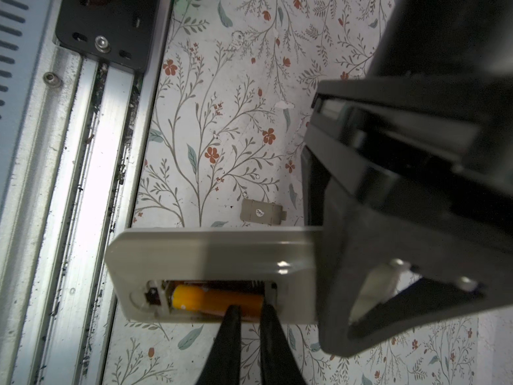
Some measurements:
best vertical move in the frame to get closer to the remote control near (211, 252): up
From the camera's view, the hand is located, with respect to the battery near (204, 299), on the right.
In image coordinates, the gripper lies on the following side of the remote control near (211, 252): right.
